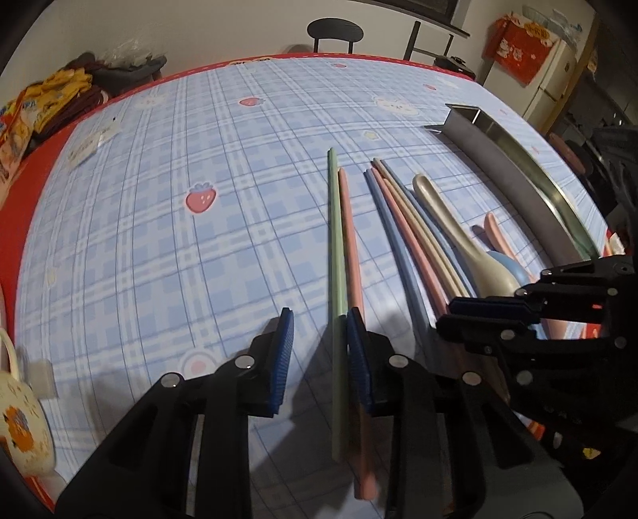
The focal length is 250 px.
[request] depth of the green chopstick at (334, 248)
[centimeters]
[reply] The camera is separated from the green chopstick at (334, 248) by 15.4 centimeters.
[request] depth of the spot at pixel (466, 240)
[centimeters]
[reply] The camera is separated from the spot at pixel (466, 240) by 16.2 centimeters.
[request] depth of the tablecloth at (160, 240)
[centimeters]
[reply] The camera is separated from the tablecloth at (160, 240) by 14.3 centimeters.
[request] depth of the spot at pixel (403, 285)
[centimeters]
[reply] The camera is separated from the spot at pixel (403, 285) by 14.8 centimeters.
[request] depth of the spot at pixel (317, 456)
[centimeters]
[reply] The camera is separated from the spot at pixel (317, 456) by 9.4 centimeters.
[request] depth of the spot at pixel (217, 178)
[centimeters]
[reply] The camera is separated from the spot at pixel (217, 178) by 17.4 centimeters.
